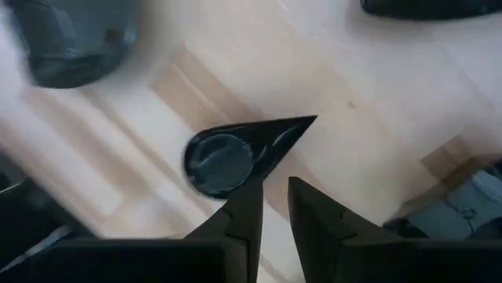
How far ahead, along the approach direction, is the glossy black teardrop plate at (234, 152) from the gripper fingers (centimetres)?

4.0

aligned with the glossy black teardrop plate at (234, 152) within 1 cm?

No.

